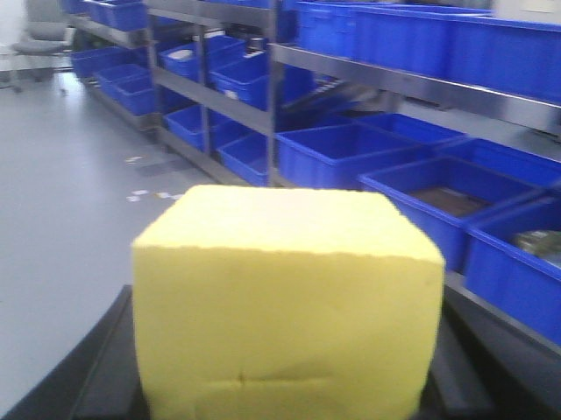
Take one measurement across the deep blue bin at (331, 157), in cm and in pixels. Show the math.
Real size ~ 54.7 cm
Endpoints: (278, 161), (424, 152)
Size in the image = sqrt((424 - 278)**2 + (161 - 152)**2) = 146 px
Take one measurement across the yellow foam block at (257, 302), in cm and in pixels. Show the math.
Real size ~ 5.6 cm
Endpoints: (133, 302), (440, 302)
Size in the image = 440 - 133 = 307 px
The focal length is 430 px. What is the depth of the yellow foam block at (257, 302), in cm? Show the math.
Distance from the camera = focal length * real size / size in the image = 430 * 5.6 / 307 = 7.8 cm
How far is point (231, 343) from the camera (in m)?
0.079
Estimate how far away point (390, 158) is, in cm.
156.1
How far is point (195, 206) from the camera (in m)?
0.095
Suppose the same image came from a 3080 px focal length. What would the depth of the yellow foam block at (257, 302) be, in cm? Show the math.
Distance from the camera = focal length * real size / size in the image = 3080 * 5.6 / 307 = 56.2 cm
